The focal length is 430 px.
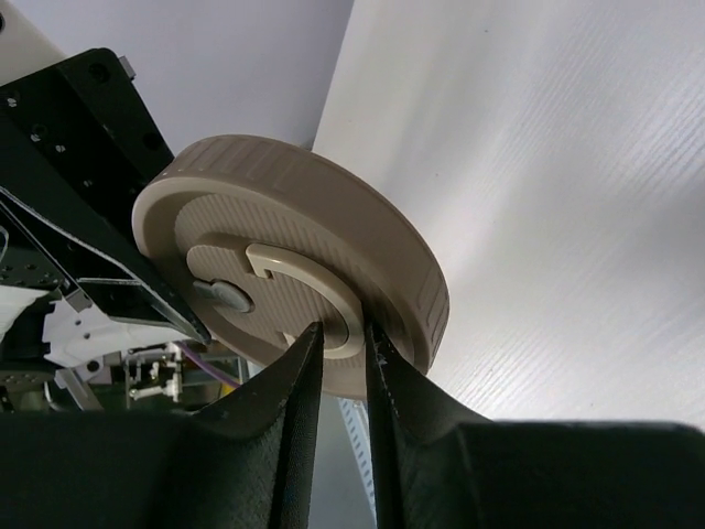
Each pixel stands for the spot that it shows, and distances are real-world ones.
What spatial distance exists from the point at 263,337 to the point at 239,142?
91mm

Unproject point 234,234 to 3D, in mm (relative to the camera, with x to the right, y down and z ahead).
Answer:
(-39, -11, 141)

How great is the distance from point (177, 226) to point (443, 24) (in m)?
0.318

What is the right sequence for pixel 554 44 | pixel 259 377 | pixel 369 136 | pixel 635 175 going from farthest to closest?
pixel 369 136 → pixel 554 44 → pixel 635 175 → pixel 259 377

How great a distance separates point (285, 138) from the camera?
2.369 feet

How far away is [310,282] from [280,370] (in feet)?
0.116

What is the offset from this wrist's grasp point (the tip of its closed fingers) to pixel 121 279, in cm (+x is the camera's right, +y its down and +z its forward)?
(-9.5, -1.5, 3.4)

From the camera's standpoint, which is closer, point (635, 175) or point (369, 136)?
point (635, 175)

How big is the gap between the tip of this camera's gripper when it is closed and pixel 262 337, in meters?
0.049

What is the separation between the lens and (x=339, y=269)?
0.124m

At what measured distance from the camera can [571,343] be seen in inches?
9.98

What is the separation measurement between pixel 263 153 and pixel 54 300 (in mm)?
479

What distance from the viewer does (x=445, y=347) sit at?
36.4 centimetres

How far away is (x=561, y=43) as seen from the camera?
258mm

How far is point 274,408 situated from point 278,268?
6.1 centimetres

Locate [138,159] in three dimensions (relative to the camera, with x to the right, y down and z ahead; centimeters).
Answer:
(-8.9, -4.5, 17.8)

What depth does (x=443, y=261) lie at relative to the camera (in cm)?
36.7

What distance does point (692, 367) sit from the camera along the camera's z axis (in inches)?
7.70

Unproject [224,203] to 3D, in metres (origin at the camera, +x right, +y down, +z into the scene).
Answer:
(-0.038, -0.019, 0.128)

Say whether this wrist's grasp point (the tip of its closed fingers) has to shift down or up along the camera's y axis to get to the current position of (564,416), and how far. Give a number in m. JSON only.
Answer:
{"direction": "down", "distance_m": 0.069}

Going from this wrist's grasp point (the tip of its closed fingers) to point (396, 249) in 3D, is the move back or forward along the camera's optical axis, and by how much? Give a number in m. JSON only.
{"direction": "back", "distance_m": 0.036}

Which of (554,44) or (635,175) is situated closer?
(635,175)

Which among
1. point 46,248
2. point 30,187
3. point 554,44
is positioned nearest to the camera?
point 30,187

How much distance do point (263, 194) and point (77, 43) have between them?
1.964ft

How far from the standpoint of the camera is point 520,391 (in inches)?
11.41

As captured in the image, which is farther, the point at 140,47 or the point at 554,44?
the point at 140,47

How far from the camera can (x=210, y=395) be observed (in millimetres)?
3836
